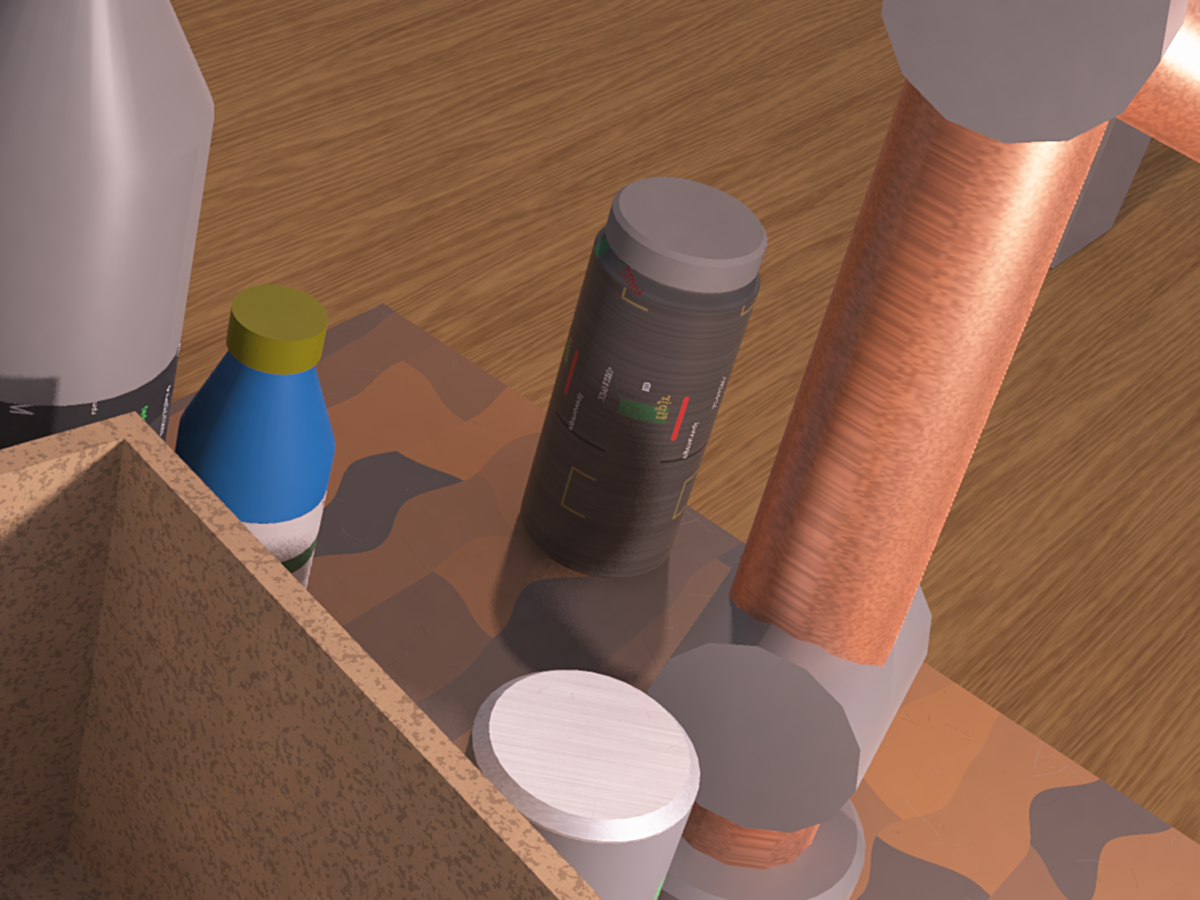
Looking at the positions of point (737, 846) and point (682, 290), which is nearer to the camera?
point (737, 846)

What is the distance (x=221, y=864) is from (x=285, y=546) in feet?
0.406

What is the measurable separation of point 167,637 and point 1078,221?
2.403m

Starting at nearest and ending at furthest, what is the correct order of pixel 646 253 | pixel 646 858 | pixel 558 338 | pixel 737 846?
pixel 646 858, pixel 737 846, pixel 646 253, pixel 558 338

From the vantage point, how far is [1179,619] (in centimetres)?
233.0

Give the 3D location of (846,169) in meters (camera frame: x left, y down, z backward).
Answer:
(-0.337, -0.384, -2.972)

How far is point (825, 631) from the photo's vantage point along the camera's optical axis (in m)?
0.647

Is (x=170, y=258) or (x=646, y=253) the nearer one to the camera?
(x=170, y=258)

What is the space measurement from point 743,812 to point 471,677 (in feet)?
0.512

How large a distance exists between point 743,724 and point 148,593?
184 millimetres

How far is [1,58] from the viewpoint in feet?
1.857

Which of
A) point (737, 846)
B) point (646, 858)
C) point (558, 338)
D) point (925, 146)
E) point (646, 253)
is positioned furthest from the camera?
point (558, 338)

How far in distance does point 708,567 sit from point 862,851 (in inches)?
7.19

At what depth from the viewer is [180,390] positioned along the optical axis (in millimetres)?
2231

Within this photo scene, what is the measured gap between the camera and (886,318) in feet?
1.929

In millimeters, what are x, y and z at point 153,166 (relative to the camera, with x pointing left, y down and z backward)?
(120, -76, -586)

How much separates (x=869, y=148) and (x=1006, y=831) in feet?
7.600

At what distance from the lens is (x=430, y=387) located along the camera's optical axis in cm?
93.8

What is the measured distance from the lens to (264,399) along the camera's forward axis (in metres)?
0.674

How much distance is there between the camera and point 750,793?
67.3cm

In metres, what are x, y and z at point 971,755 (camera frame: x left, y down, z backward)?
(-0.142, 0.117, -0.832)

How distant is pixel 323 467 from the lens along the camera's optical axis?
2.282ft

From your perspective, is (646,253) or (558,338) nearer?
(646,253)
